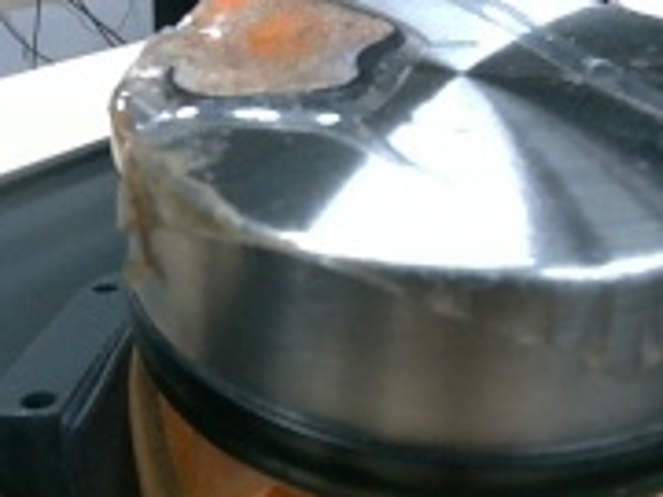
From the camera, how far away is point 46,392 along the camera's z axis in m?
0.07

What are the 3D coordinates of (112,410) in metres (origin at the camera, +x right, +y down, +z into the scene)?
(-0.021, 0.016, 0.078)

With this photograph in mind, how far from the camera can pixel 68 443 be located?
0.229 feet

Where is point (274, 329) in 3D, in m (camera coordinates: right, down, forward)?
(-0.004, 0.006, 0.056)

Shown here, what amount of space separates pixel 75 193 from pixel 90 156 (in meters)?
0.04

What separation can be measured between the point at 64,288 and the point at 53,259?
23 mm

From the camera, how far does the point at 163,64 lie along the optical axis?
2.88 inches

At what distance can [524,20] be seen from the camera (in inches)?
3.18

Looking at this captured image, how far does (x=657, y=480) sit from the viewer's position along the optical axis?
0.06 meters

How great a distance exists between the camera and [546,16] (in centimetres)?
8.2

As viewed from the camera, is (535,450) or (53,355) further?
(53,355)

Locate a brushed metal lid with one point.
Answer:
(451,204)

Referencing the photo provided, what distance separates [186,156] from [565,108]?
0.103 ft

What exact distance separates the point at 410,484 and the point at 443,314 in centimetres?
1.4

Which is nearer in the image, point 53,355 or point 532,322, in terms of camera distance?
point 532,322

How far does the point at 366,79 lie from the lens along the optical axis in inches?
2.76

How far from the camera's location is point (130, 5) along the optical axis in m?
1.81
